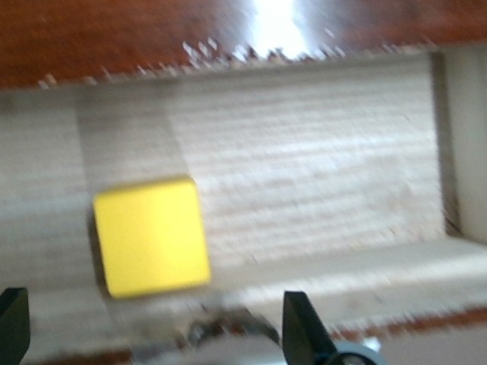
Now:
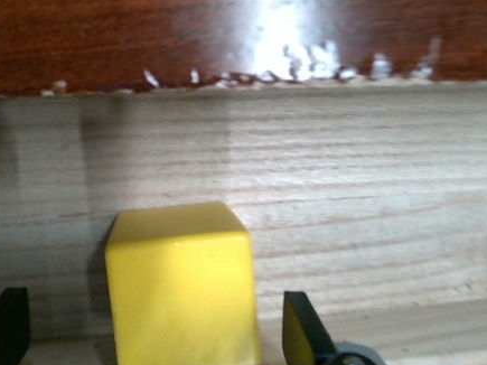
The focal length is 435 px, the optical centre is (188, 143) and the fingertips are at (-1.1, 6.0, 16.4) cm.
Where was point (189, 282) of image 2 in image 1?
[155, 220]
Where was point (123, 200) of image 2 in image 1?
[112, 176]
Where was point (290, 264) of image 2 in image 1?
[245, 220]
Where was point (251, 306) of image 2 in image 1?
[202, 236]
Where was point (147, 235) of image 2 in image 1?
[123, 190]
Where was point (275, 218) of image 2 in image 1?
[230, 184]
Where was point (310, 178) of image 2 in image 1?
[254, 151]
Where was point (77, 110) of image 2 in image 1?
[74, 109]
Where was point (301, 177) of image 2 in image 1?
[247, 150]
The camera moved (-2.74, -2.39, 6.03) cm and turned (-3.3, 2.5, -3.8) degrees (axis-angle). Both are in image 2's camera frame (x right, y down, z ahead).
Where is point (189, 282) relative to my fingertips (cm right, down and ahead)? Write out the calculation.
In image 1: (155, 220)
Lens distortion: small
Corrected for the turn = (155, 220) rotated by (3.3, -2.5, 3.8) degrees = (132, 192)
Shift in y = 192 − 282 = -90 px
Pixels from centre = 192 − 143 = 49 px
Depth = (focal length × move down − pixels from centre × move ahead) / shift = (435 × (-2.39) − 49 × 6.03) / (-90) = (-1039.65 − 295.47) / (-90) = -1335.12 / (-90) = 14.8 cm
Right of the camera = (x − centre x) × depth / focal length = (189 − 188) × 14.8 / 435 = 0.0 cm
Down from the camera = (y − centre y) × depth / focal length = (282 − 143) × 14.8 / 435 = 4.7 cm
Offset = (right, down, depth) − fingertips = (0.0, 4.7, 14.8) − (-1.1, 6.0, 16.4) = (1.1, -1.3, -1.6) cm
Between the fingers? maybe
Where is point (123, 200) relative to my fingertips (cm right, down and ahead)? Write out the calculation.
In image 1: (112, 176)
Lens distortion: small
Corrected for the turn = (112, 176) rotated by (3.3, -2.5, 3.8) degrees = (91, 145)
Shift in y = 145 − 200 = -55 px
Pixels from centre = 145 − 143 = 2 px
Depth = (focal length × move down − pixels from centre × move ahead) / shift = (435 × (-2.39) − 2 × 6.03) / (-55) = (-1039.65 − 12.06) / (-55) = -1051.71 / (-55) = 19.1 cm
Right of the camera = (x − centre x) × depth / focal length = (123 − 188) × 19.1 / 435 = -2.9 cm
Down from the camera = (y − centre y) × depth / focal length = (200 − 143) × 19.1 / 435 = 2.5 cm
Offset = (right, down, depth) − fingertips = (-2.9, 2.5, 19.1) − (-1.1, 6.0, 16.4) = (-1.8, -3.5, 2.7) cm
Between the fingers? no
